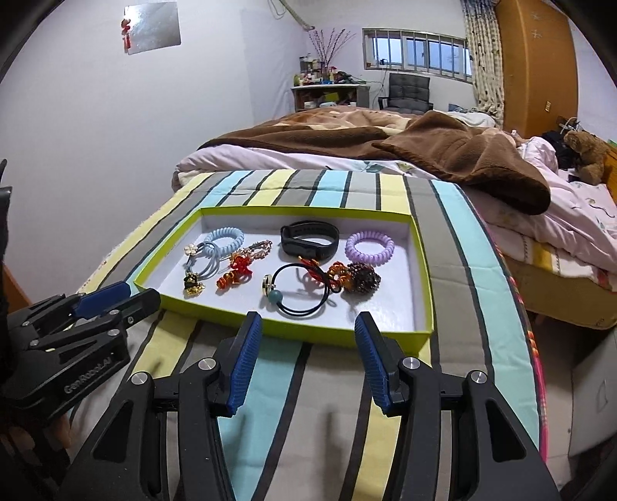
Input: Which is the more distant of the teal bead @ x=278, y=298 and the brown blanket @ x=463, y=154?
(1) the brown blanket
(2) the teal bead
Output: 1
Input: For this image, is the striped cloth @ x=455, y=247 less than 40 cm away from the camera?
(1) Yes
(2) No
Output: 1
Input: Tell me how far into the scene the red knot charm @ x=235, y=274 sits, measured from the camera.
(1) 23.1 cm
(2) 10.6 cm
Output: 1
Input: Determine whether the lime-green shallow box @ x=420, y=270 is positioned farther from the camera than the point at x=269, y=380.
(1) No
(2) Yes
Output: 2
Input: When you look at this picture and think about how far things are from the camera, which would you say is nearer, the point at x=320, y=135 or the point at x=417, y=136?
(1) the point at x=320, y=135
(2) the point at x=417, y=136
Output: 2
